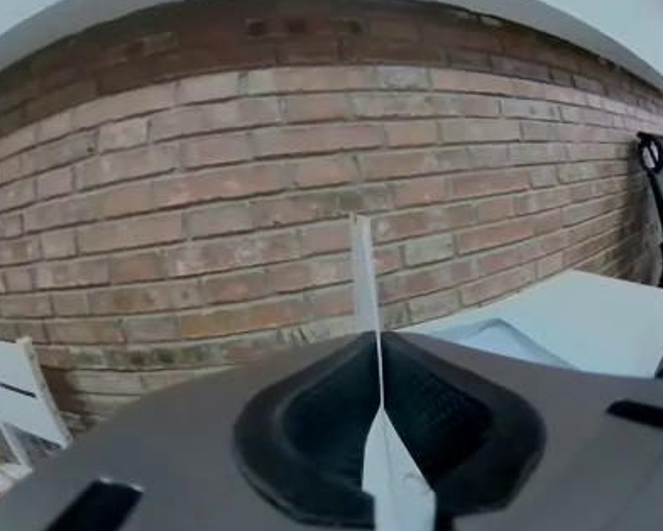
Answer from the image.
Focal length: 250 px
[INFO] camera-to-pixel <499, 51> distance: 390 millimetres
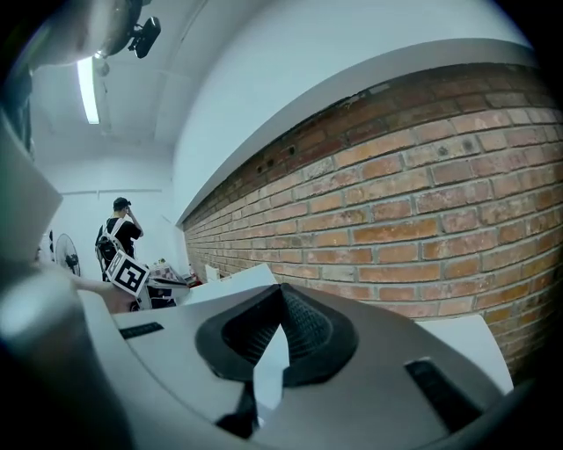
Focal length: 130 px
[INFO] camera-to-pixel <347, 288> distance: 373 millimetres
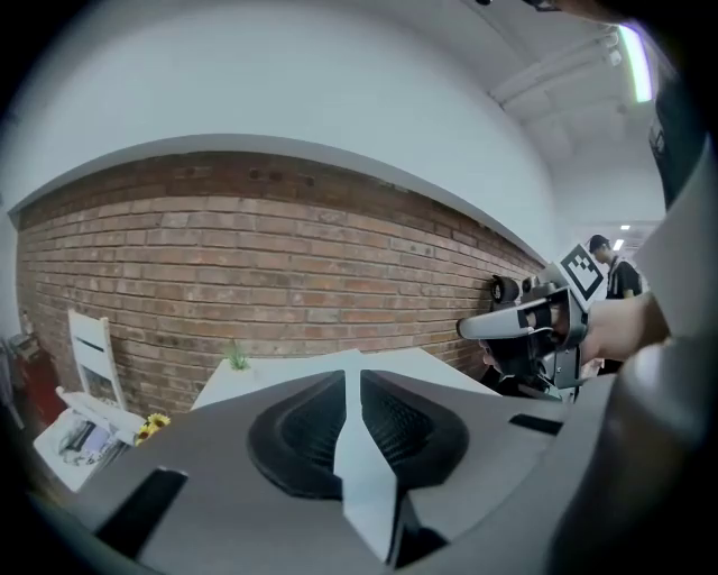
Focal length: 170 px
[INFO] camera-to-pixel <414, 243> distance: 691 millimetres
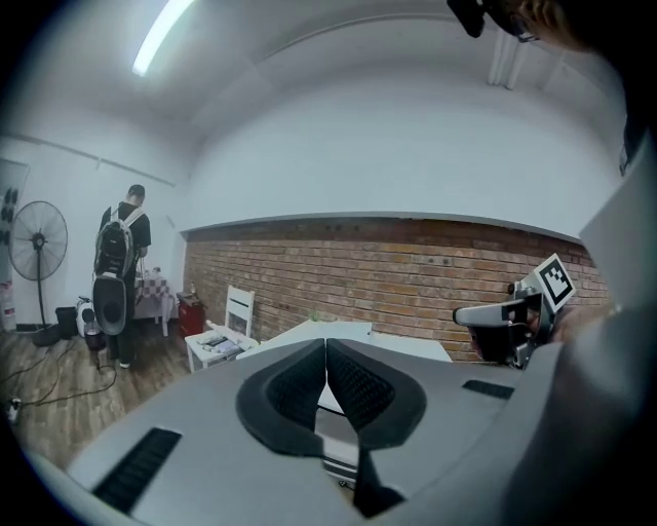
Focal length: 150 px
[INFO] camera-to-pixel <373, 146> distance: 790 millimetres
